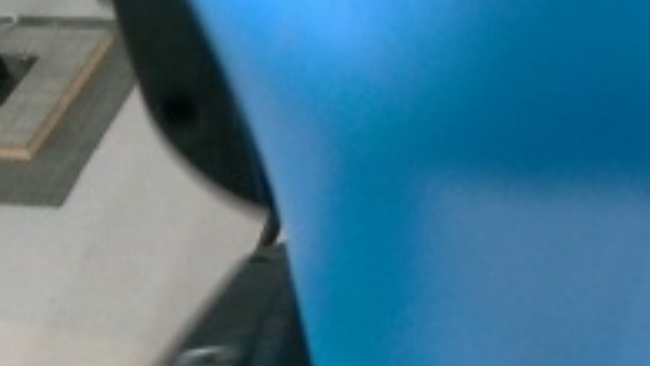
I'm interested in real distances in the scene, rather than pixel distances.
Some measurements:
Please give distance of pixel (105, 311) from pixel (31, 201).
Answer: 1.1 feet
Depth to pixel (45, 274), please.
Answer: 4.3 feet
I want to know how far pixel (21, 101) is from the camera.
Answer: 5.3 feet
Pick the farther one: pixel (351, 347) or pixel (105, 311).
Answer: pixel (105, 311)
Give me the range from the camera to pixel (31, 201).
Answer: 4.7 feet
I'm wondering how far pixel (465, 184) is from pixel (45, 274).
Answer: 4.5 feet
